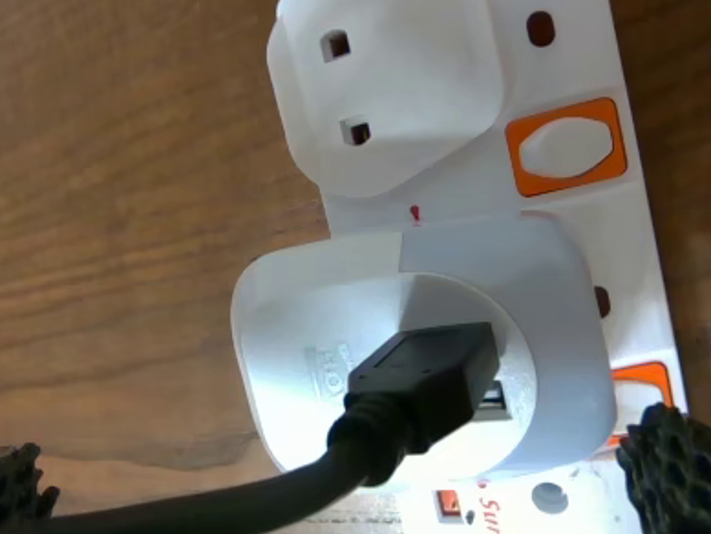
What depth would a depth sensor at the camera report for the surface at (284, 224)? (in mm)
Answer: 168mm
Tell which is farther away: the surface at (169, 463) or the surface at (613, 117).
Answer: the surface at (169, 463)
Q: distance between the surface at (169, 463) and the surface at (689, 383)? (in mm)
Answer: 158mm
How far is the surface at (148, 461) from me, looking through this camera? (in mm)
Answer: 204mm
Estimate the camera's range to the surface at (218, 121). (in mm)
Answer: 168mm
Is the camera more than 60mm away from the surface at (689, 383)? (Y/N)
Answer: Y
